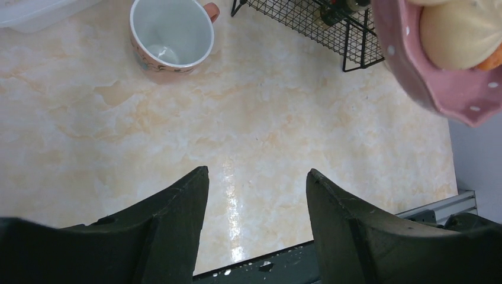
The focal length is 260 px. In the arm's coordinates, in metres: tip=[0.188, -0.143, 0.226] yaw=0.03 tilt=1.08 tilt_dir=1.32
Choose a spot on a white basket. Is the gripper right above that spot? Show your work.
White basket: pixel (26, 15)
Going straight down, the gripper lands at: (179, 176)
Error right in the image: about -0.143 m
Error up in the image: about 0.122 m
Image right, in the arm's axes = (cos(yaw), sin(yaw)) = (cos(0.03), sin(0.03)) = (1.000, 0.030)
Image up, in the arm's axes = (-sin(yaw), cos(yaw)) = (-0.030, 1.000)
Move = error right * image right + error up * image up = -0.143 * (1.000, 0.030) + 0.122 * (-0.030, 1.000) = (-0.147, 0.118) m
Target = tip + move = (0.188, -0.143) + (-0.147, 0.118) = (0.041, -0.025) m
Distance to move = sqrt((-0.147)^2 + 0.118^2) = 0.189 m
Lined up (within 0.02 m)? 0.189 >= 0.02, so no
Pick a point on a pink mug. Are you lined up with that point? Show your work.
Pink mug: pixel (171, 29)
Going straight down, the gripper lands at: (179, 176)
Error right in the image: about -0.027 m
Error up in the image: about 0.175 m
Image right, in the arm's axes = (cos(yaw), sin(yaw)) = (cos(0.03), sin(0.03)) = (1.000, 0.030)
Image up, in the arm's axes = (-sin(yaw), cos(yaw)) = (-0.030, 1.000)
Move = error right * image right + error up * image up = -0.027 * (1.000, 0.030) + 0.175 * (-0.030, 1.000) = (-0.032, 0.174) m
Target = tip + move = (0.188, -0.143) + (-0.032, 0.174) = (0.156, 0.031) m
Distance to move = sqrt((-0.032)^2 + 0.174^2) = 0.177 m
Lined up (within 0.02 m)? 0.177 >= 0.02, so no
